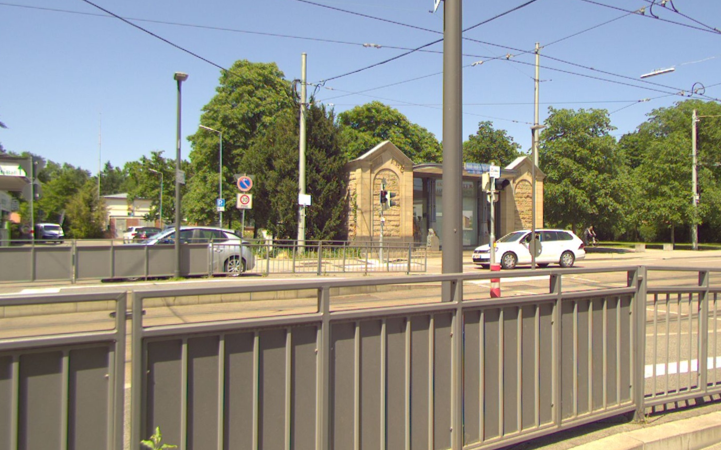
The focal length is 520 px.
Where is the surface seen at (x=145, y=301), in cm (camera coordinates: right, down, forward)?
(-392, 135, 974)

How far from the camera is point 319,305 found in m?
9.65

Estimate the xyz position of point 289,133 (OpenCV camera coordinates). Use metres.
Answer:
(-3.24, -4.04, 24.01)

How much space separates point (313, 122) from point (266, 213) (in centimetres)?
462

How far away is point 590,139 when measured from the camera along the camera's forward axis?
1252 inches

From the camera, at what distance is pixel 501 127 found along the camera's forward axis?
40.5m

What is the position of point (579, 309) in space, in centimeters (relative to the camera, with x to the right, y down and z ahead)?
(392, 146, 901)

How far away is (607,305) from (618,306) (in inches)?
7.4

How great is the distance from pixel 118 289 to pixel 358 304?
4.29 metres

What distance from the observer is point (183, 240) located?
46.3 ft

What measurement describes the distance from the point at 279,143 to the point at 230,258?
409 inches

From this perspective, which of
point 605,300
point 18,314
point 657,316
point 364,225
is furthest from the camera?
point 364,225

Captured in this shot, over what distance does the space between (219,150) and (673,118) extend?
42.7 meters

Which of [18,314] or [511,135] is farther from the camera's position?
[511,135]

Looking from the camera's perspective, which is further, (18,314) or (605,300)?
(605,300)

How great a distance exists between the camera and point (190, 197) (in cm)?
3899

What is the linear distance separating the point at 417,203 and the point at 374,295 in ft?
55.4

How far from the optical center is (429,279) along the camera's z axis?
43.5ft

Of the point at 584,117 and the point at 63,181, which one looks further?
the point at 63,181

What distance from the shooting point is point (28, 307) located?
8922 millimetres

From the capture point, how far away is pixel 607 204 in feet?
102

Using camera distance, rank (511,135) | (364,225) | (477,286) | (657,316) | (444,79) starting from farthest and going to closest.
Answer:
(511,135) > (364,225) > (477,286) > (657,316) > (444,79)

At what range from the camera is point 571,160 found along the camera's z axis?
3260cm
